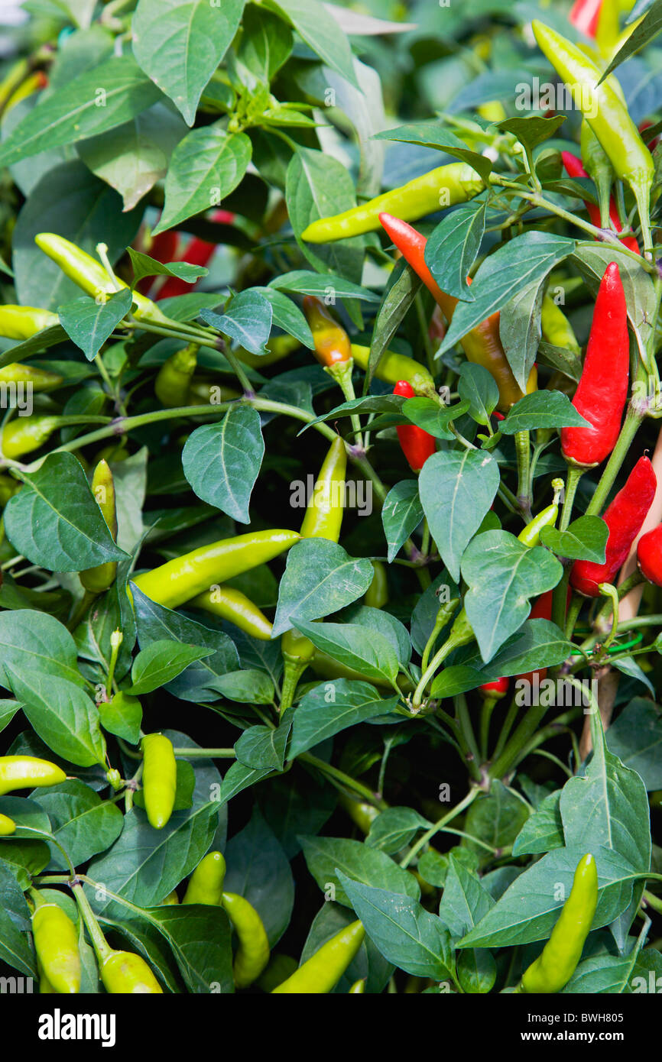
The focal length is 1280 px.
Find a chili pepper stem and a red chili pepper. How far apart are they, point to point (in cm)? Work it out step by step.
Chili pepper stem: at (524, 473), depth ≈ 35.7 cm
Red chili pepper: at (601, 377), depth ≈ 34.3 cm
Difference across the image ≈ 3.1 cm
Depth difference = 35.7 - 34.3 = 1.4 cm
Straight-line distance = √(difference across the image² + depth difference²) = √(3.1² + 1.4²) = 3.4 cm
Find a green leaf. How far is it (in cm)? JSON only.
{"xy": [457, 499], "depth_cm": 32.3}
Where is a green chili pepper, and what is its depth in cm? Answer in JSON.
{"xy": [602, 117], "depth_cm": 36.0}
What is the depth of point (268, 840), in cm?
38.9
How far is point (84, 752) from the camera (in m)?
0.359
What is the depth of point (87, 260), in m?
0.381
